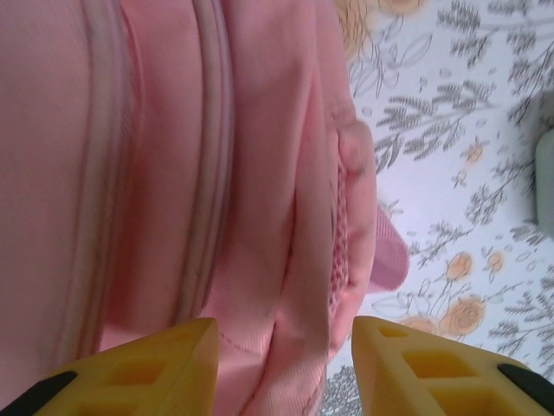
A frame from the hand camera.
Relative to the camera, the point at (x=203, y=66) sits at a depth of 10 cm.
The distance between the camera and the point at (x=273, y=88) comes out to 11 cm.
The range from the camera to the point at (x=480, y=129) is 19 cm.
